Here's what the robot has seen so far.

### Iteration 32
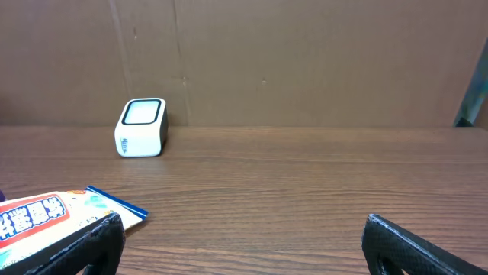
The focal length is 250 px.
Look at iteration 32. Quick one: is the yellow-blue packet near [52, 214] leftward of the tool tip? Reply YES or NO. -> YES

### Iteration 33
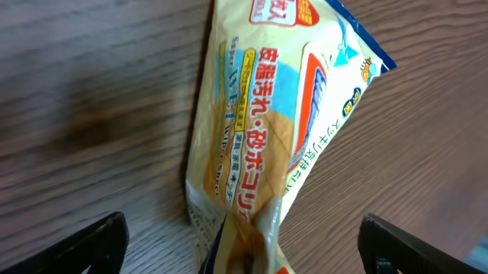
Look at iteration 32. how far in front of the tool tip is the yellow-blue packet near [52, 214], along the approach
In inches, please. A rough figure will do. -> 6
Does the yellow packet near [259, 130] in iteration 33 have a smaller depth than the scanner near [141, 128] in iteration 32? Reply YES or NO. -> YES
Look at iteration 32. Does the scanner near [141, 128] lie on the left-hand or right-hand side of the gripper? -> left
